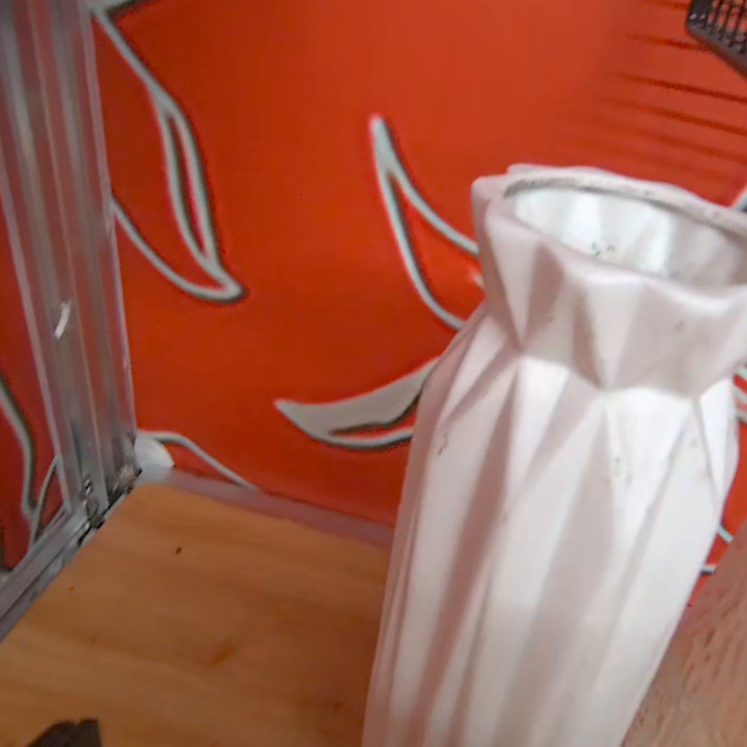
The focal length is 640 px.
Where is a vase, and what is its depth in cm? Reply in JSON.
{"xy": [575, 431], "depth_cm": 13.1}
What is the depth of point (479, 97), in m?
0.284
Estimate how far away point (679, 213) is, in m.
0.156
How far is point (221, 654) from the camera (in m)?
0.308
